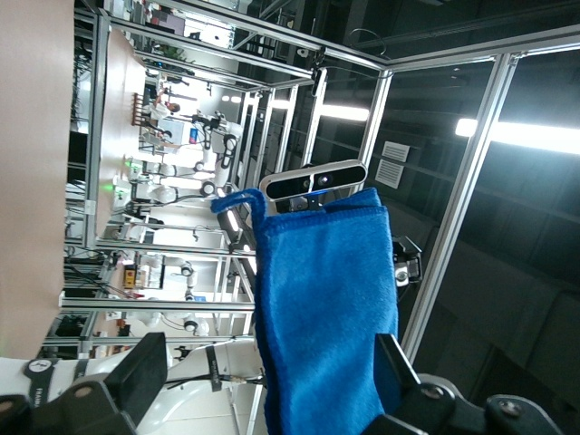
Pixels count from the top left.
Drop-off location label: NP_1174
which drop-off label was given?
NP_1174

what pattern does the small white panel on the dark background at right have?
parallel slats, like a vent

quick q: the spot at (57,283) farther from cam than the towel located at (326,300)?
Yes

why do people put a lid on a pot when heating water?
It traps heat and steam so the water boils faster.

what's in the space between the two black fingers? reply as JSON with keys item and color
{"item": "towel", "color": "blue"}

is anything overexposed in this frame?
Yes, the overhead strip lights are blown out to white.

